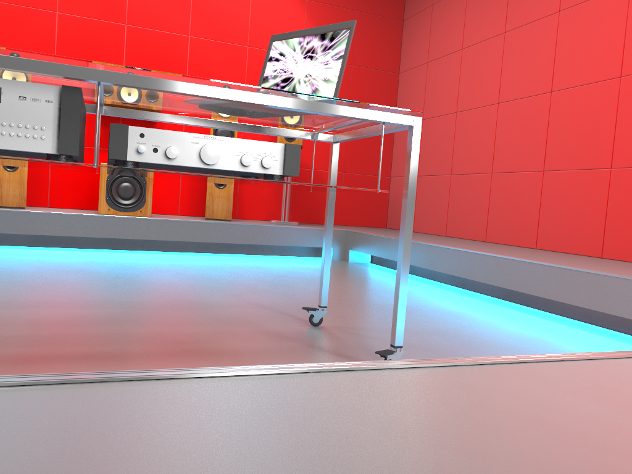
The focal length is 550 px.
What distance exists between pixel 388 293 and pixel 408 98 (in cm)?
281

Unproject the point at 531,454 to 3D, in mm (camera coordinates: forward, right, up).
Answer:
(425, 167, -169)

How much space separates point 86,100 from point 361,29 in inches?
157

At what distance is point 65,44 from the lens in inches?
167

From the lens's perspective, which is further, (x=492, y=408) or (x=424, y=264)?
(x=424, y=264)

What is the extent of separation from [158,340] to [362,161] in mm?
3876

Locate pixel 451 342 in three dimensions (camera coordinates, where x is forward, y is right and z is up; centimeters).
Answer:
(185, 46, -36)

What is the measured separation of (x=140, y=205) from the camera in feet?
12.9

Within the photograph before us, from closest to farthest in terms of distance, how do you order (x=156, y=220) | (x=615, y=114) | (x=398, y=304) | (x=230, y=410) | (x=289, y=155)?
(x=230, y=410), (x=289, y=155), (x=398, y=304), (x=615, y=114), (x=156, y=220)

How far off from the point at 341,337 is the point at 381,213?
143 inches

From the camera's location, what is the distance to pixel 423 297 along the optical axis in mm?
2801

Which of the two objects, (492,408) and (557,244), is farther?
(557,244)

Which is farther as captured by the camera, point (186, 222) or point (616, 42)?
point (186, 222)

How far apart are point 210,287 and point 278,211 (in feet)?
7.94

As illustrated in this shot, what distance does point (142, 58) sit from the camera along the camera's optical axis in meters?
4.44

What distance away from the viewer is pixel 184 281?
2741 mm

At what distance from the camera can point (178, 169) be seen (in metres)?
1.44

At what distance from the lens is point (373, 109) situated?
4.62 feet

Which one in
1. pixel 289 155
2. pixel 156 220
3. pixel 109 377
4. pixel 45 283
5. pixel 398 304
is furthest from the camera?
pixel 156 220

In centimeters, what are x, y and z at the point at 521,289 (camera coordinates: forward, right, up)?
(251, 95, -24)

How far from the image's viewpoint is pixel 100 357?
1.41m

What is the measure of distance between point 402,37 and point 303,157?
1538mm

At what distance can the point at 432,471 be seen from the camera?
0.39m
